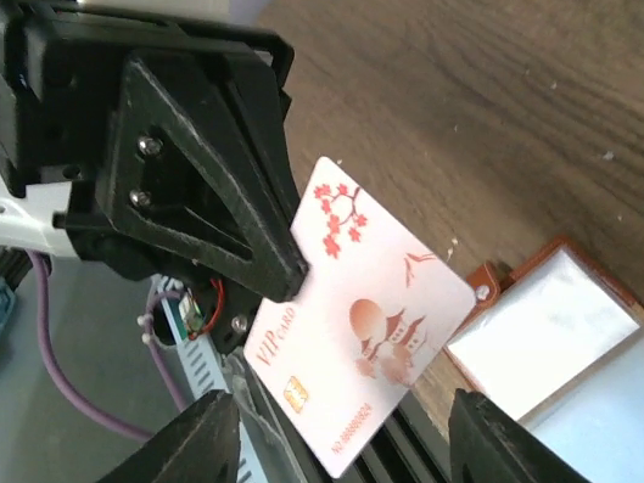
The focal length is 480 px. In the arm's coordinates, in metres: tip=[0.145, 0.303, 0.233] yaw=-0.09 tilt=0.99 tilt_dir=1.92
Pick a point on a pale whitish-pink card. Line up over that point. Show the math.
Pale whitish-pink card: at (337, 353)
Where the gripper would land: (561, 445)
Gap right in the picture ≈ -0.019 m
Gap up in the picture ≈ 0.019 m
Picture right, in the arm's axes = (cos(yaw), sin(yaw)) = (cos(-0.09), sin(-0.09)) = (0.996, -0.090)
Picture up, in the arm's axes = (-sin(yaw), cos(yaw)) = (0.090, 0.996)
Move = gap right × picture right + gap up × picture up = -0.019 × (0.996, -0.090) + 0.019 × (0.090, 0.996) = (-0.017, 0.021) m
Target = tip + move = (0.145, 0.303) + (-0.017, 0.021) = (0.128, 0.324) m
Length of the move = √((-0.017)² + 0.021²) = 0.027 m
Already lined up (within 0.02 m)? 0.027 ≥ 0.02, so no
